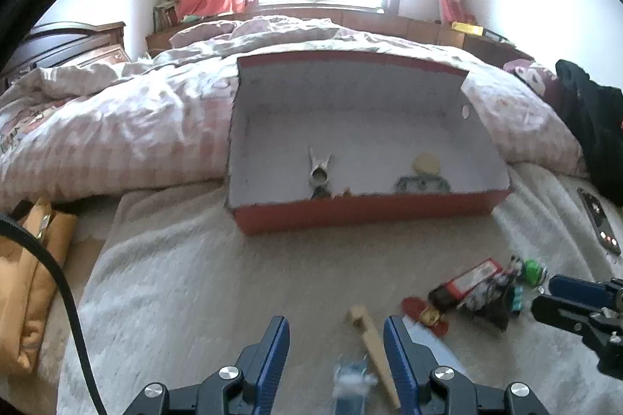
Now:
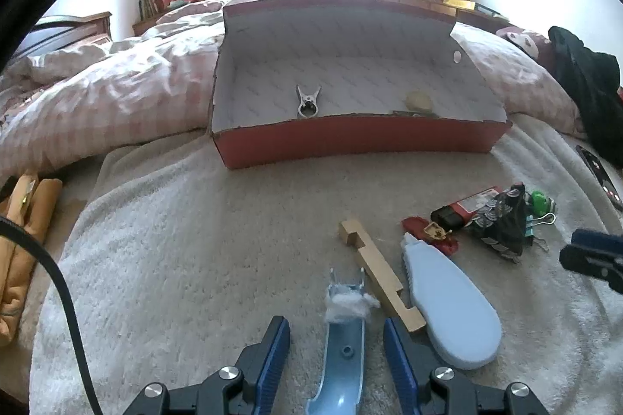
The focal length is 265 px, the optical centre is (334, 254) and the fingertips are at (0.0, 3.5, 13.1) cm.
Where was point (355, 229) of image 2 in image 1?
[361, 315]
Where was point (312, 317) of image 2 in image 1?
[322, 391]
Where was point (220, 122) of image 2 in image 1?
[236, 191]
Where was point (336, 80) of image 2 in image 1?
[347, 139]
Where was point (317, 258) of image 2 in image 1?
[326, 340]
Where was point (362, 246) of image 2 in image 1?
[366, 331]
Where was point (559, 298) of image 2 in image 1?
[538, 364]
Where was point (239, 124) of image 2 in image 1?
[254, 196]
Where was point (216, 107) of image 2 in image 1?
[232, 177]
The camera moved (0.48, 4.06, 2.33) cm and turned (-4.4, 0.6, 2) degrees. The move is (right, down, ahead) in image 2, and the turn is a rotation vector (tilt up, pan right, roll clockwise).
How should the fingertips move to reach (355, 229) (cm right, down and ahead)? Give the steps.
Same point in image 1: (361, 315)
Lens distortion: small
Corrected for the turn = (361, 315) rotated by (4.4, -0.6, -2) degrees = (360, 293)
Parallax in y = 293 − 229 = 64 px
Pixels from centre = 293 − 254 = 39 px
Depth = (focal length × move down − pixels from centre × move ahead) ÷ parallax = (265 × 4.06 − 39 × 2.33) ÷ 64 = (1075.9 − 90.87) ÷ 64 = 985.03 ÷ 64 = 15.4 cm
Right of the camera = (x − centre x) × depth ÷ focal length = (355 − 334) × 15.4 ÷ 265 = 1.2 cm
Down from the camera = (y − centre y) × depth ÷ focal length = (229 − 254) × 15.4 ÷ 265 = -1.5 cm
Offset = (right, down, depth) − fingertips = (1.2, -1.5, 15.4) − (0.0, 3.5, 13.1) = (1.2, -5.0, 2.3) cm
Between the fingers? no
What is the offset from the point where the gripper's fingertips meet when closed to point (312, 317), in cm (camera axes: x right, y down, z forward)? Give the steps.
Same point in image 1: (322, 391)
Lens distortion: too large to triangulate
Estimated depth ≈ 13.1 cm
Right of the camera = (x − centre x) × depth ÷ focal length = (312 − 334) × 13.1 ÷ 265 = -1.1 cm
Down from the camera = (y − centre y) × depth ÷ focal length = (317 − 254) × 13.1 ÷ 265 = 3.1 cm
Offset = (right, down, depth) − fingertips = (-1.1, 3.1, 13.1) − (0.0, 3.5, 13.1) = (-1.1, -0.4, 0.0) cm
Between the fingers? yes
